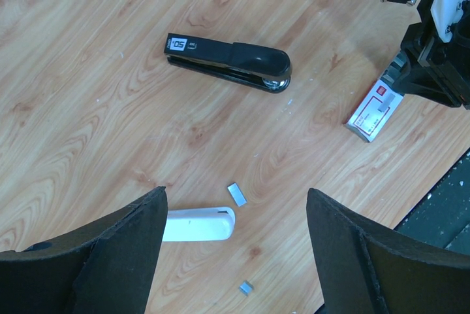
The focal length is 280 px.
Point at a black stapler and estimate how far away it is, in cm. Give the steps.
Pixel: (250, 65)
Edges: (166, 40), (290, 75)
Apparent size = √((290 - 166)² + (75 - 40)²) = 129 px
True size ≈ 14.4 cm
Distance from the camera = focal length · true size / apparent size = 280 · 14.4 / 129 = 31.3 cm
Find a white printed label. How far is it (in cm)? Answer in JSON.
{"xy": [177, 42], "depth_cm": 31.5}
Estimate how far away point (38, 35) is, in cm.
35.0
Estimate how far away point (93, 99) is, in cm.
35.6
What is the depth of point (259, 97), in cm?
35.6
